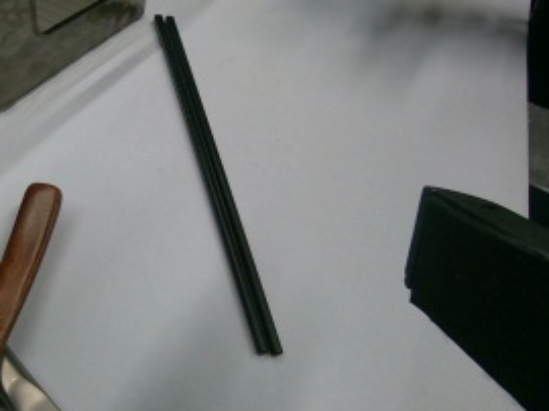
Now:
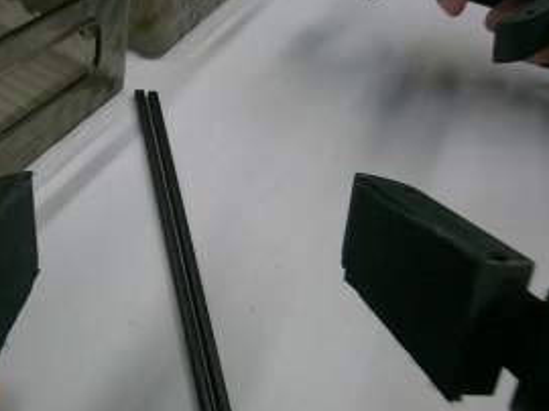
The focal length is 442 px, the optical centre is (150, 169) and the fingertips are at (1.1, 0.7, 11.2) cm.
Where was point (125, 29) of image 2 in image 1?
out of view
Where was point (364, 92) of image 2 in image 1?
[360, 21]
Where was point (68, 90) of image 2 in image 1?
[103, 1]
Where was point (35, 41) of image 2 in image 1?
out of view
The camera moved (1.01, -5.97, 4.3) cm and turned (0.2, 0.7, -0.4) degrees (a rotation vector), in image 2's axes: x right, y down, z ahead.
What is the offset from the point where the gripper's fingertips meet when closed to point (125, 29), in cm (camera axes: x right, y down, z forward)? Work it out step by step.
Match in image 1: out of view, so can't triangulate
Estimated depth ≈ 24.2 cm
Right of the camera = (x − centre x) × depth ÷ focal length = (125 − 150) × 24.2 ÷ 442 = -1.4 cm
Down from the camera = (y − centre y) × depth ÷ focal length = (29 − 169) × 24.2 ÷ 442 = -7.7 cm
From the fingertips = (right, down, depth) − fingertips = (-1.4, -7.7, 24.2) − (1.1, 0.7, 11.2) = (-2.5, -8.4, 13.0) cm
Between the fingers? no
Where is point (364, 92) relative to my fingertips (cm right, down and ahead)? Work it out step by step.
Match in image 1: (360, 21)
Lens distortion: small
Without the rotation = (360, 21) rotated by (-0.2, -0.7, 0.4) degrees = (354, 25)
Shift in y = 25 − 92 = -67 px
Pixels from centre = 25 − 169 = -144 px
Depth = (focal length × move down − pixels from centre × move ahead) ÷ shift = (442 × (-5.97) − (-144) × 4.3) ÷ (-67) = (-2638.74 − (-619.2)) ÷ (-67) = -2019.54 ÷ (-67) = 30.1 cm
Right of the camera = (x − centre x) × depth ÷ focal length = (364 − 150) × 30.1 ÷ 442 = 14.6 cm
Down from the camera = (y − centre y) × depth ÷ focal length = (92 − 169) × 30.1 ÷ 442 = -5.2 cm
From the fingertips = (right, down, depth) − fingertips = (14.6, -5.2, 30.1) − (1.1, 0.7, 11.2) = (13.5, -5.9, 18.9) cm
Between the fingers? no
